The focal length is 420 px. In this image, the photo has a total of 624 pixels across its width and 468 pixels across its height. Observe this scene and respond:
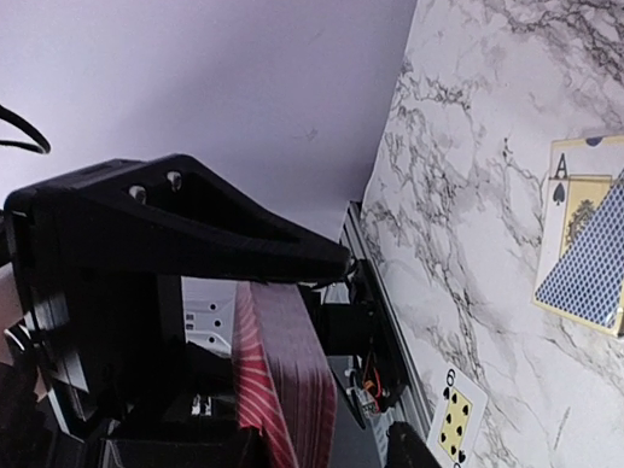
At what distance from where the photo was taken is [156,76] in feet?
1.598

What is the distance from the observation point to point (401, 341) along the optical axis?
0.413 m

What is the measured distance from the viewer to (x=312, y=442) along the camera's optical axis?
7.4 centimetres

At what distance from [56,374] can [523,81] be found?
0.308m

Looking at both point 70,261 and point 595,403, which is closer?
point 70,261

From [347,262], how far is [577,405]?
17.0 centimetres

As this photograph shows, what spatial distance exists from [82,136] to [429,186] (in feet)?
1.524

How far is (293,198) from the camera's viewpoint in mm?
627

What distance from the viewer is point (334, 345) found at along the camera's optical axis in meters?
0.452

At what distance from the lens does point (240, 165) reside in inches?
22.96

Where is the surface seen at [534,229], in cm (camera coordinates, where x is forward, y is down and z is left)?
(23.5, -0.3, -13.8)

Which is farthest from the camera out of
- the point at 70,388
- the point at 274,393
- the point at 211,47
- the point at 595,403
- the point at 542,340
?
the point at 211,47

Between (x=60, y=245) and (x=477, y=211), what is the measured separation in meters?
0.280

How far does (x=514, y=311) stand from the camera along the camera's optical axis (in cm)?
24.6

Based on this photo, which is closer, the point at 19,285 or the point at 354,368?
the point at 19,285

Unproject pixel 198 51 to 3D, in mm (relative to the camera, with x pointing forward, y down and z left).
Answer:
(476, -229, 143)

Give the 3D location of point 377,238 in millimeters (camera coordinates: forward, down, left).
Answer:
(511, 5, -81)

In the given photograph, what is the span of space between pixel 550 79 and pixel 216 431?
263 millimetres

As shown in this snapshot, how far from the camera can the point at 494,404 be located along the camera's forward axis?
0.251m

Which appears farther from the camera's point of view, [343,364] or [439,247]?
[343,364]

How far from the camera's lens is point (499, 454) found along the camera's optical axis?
23.4 cm

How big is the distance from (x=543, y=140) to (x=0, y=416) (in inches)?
11.29

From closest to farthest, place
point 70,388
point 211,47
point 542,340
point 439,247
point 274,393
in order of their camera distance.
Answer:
point 274,393 < point 70,388 < point 542,340 < point 439,247 < point 211,47
